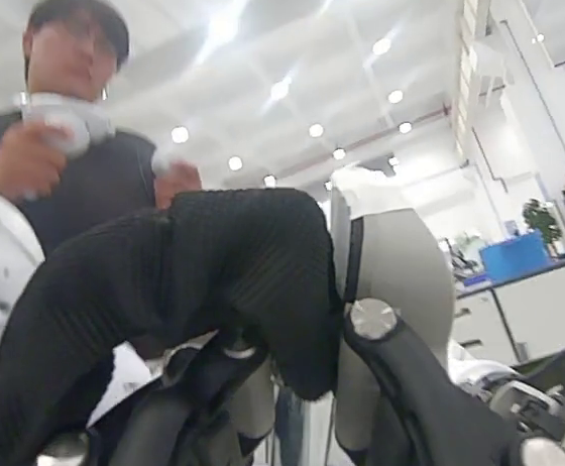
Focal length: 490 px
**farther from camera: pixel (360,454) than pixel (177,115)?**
no

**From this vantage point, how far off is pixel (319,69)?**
roughly 6.10 m

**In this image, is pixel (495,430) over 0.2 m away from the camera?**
no

